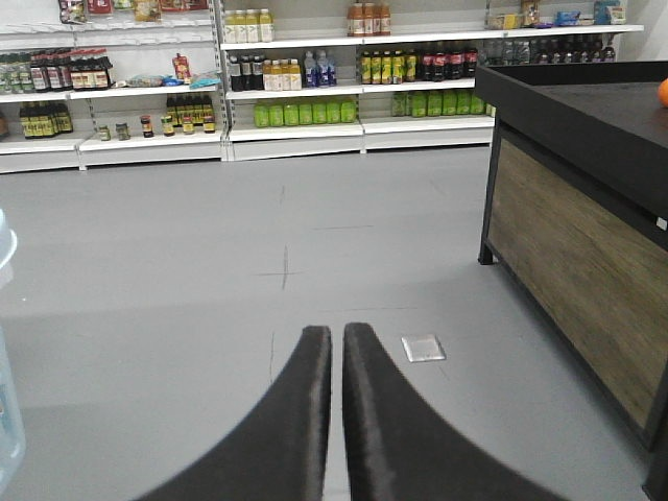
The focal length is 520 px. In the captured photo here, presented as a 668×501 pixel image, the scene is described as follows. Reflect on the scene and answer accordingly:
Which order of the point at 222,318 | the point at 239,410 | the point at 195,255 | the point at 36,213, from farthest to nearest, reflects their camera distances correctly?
the point at 36,213 → the point at 195,255 → the point at 222,318 → the point at 239,410

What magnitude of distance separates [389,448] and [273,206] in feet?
8.831

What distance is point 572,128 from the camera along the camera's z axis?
119.4 centimetres

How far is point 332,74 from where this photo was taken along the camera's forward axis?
3.476 metres

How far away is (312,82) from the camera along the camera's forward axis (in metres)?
3.449

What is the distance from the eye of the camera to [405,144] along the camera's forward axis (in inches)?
139.31

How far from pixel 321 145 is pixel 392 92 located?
668 millimetres

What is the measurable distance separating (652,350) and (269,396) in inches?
47.86

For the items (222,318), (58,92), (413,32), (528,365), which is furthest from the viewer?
(413,32)

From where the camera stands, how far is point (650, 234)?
1038mm

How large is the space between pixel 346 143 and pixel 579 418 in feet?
8.168

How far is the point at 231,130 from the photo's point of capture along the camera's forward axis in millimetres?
3572

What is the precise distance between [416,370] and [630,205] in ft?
2.418

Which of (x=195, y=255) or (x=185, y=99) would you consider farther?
(x=185, y=99)

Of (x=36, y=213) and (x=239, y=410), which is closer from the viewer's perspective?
(x=239, y=410)

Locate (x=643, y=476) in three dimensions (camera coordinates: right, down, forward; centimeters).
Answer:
(69.9, 54.4, 116.3)

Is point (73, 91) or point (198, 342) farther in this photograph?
point (73, 91)

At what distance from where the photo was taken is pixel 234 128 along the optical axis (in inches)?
141.61

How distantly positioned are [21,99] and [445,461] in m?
3.931

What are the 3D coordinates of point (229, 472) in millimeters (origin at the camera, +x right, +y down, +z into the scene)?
(-13, 29, 64)

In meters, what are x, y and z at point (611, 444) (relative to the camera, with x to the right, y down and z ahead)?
(0.673, 0.506, 1.253)

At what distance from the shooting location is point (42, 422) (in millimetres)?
1397

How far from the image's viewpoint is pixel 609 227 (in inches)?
47.08
